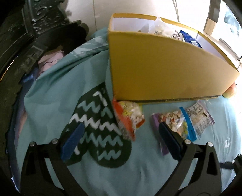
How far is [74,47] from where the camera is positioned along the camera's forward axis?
9.31 inches

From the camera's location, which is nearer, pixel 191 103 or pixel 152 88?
pixel 152 88

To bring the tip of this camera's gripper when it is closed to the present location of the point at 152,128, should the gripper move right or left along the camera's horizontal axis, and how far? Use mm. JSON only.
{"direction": "right", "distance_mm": 52}

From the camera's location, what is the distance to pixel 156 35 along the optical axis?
0.06 meters

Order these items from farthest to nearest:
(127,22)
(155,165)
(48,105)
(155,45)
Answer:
(127,22) > (48,105) > (155,165) > (155,45)

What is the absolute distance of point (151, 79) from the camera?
0.10m

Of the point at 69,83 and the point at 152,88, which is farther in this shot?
the point at 69,83

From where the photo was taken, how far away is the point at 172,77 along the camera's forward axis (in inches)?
4.01

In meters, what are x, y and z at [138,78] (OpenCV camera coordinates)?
(0.020, -0.020, 0.104)

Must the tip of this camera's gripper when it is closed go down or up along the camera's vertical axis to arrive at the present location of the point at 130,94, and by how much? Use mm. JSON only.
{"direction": "up", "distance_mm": 37}

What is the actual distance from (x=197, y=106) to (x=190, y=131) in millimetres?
70

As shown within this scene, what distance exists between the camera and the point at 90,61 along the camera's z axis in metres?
0.20

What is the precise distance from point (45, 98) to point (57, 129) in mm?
80

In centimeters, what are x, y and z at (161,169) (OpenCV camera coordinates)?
(6.3, 11.3, 10.0)

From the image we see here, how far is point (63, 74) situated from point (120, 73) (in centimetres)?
16.5

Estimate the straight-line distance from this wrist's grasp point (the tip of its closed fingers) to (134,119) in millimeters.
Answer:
27

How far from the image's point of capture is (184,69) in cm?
8.9

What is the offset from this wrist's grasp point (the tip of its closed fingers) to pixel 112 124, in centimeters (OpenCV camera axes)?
(-1.2, 1.0, 1.0)

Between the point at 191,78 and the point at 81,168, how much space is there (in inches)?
8.12

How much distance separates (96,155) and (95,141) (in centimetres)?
2.2

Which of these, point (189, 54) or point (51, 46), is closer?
point (189, 54)

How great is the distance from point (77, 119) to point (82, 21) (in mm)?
320

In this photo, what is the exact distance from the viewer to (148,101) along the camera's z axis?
5.96 inches

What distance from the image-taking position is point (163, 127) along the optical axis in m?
0.09

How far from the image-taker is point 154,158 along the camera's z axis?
4.41 inches

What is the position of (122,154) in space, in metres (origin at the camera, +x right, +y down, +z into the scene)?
(0.003, 0.085, 0.117)

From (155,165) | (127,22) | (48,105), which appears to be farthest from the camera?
(127,22)
